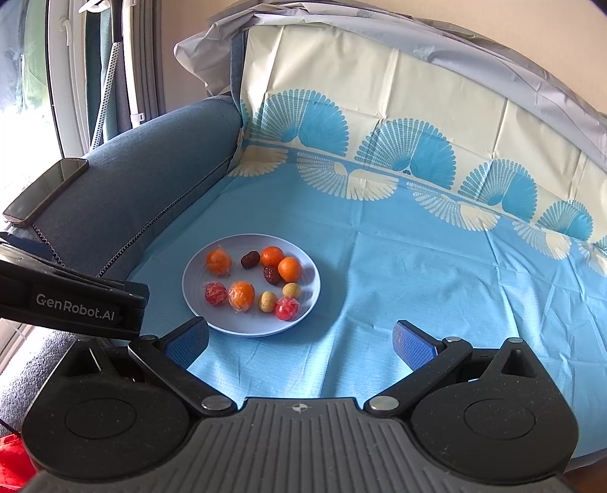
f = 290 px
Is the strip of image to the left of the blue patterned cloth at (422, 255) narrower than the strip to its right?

no

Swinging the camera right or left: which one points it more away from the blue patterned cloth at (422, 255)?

left

